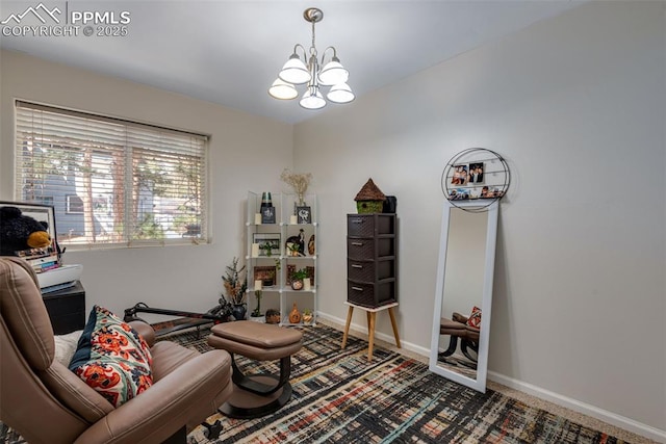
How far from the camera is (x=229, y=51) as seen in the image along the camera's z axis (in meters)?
2.46

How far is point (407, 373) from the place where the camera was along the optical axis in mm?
2482

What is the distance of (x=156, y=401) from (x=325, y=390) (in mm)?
1372

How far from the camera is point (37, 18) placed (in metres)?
2.11

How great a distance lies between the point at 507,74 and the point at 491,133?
0.43 m

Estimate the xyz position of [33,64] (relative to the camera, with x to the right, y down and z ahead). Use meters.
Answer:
(-2.47, -1.30, 2.54)

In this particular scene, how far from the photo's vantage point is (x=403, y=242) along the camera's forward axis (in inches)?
117

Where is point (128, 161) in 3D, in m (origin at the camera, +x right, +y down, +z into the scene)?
(-2.05, -0.61, 3.09)

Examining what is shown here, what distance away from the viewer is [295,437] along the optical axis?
1760 mm

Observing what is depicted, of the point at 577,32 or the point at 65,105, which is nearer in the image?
the point at 577,32

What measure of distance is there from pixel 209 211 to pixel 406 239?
2253 millimetres

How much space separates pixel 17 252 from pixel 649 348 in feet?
12.3

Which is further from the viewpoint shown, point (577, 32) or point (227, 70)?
point (227, 70)

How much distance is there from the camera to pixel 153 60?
8.60ft

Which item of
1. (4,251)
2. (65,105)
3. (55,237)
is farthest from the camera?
(65,105)

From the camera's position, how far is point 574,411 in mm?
1970

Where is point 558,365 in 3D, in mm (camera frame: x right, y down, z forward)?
(1503, 958, 2053)

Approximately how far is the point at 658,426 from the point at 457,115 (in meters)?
2.33

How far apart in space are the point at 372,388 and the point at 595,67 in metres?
2.60

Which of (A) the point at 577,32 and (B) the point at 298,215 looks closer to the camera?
(A) the point at 577,32

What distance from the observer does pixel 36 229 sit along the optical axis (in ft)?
6.37

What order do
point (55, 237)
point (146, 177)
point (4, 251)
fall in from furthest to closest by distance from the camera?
point (146, 177), point (55, 237), point (4, 251)

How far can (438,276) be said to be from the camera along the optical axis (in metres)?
2.59
